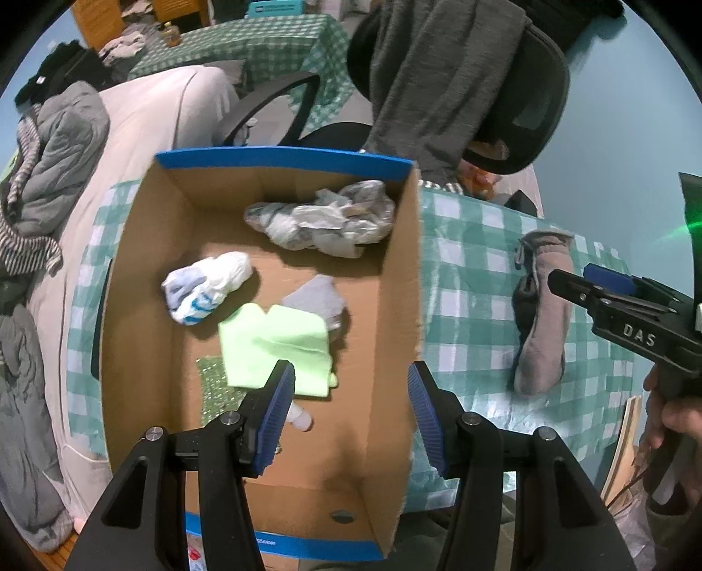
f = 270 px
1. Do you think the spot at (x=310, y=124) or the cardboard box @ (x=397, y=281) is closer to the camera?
Going with the cardboard box @ (x=397, y=281).
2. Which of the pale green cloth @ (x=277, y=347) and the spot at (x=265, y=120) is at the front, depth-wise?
I'd say the pale green cloth @ (x=277, y=347).
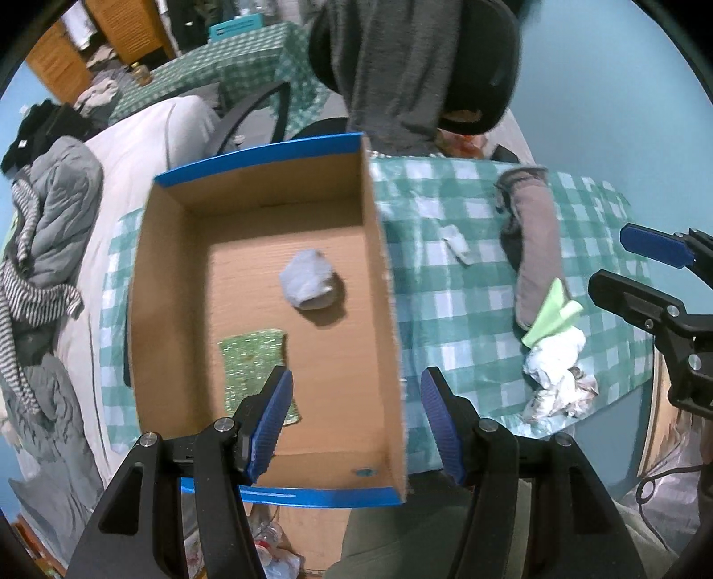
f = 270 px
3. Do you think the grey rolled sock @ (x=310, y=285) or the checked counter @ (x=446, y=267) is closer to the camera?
Going with the grey rolled sock.
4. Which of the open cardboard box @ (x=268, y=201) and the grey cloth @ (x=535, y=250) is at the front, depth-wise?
I'd say the grey cloth.
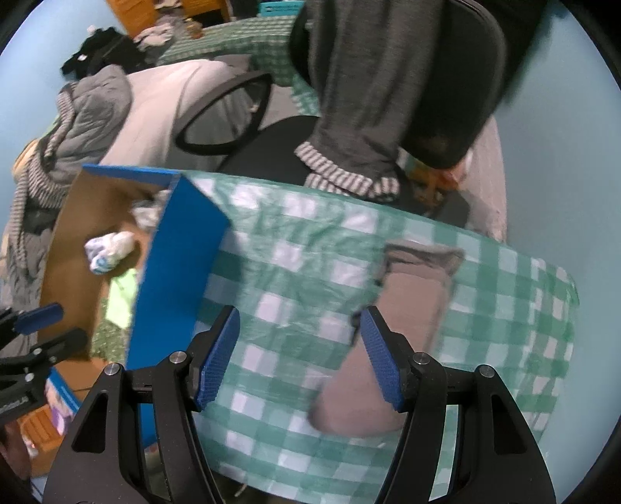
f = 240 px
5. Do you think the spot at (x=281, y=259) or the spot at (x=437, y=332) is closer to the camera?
Going with the spot at (x=437, y=332).
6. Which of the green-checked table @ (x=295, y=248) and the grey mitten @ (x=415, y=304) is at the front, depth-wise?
I'd say the grey mitten.
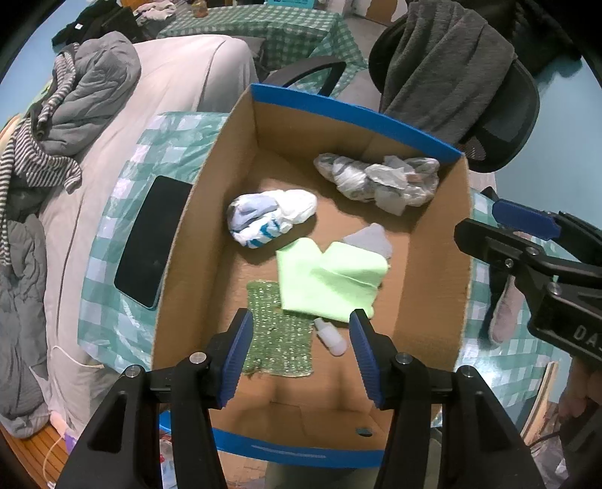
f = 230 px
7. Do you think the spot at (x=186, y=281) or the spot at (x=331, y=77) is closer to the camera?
Going with the spot at (x=186, y=281).
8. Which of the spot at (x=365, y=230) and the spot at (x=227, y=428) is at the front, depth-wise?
I'd say the spot at (x=227, y=428).
